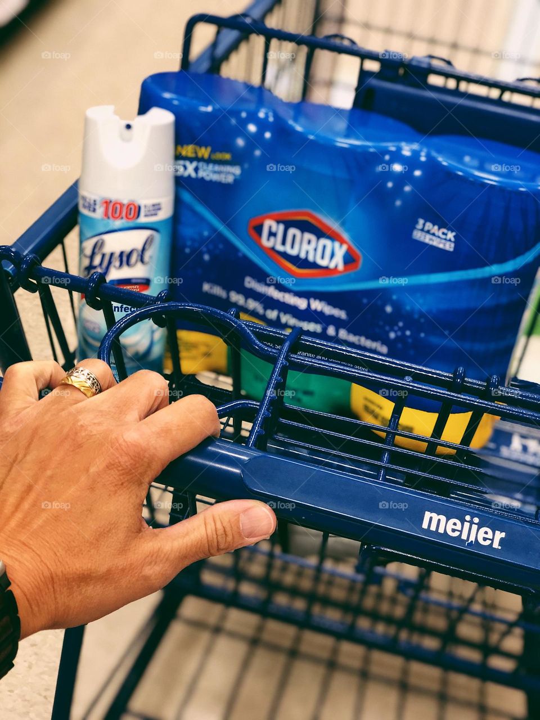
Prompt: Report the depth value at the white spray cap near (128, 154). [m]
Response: 0.769 m.

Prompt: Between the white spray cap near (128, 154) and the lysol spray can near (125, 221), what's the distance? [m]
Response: 0.049 m.

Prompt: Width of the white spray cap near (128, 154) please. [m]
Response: 0.066 m.

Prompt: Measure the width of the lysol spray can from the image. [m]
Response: 0.066 m.

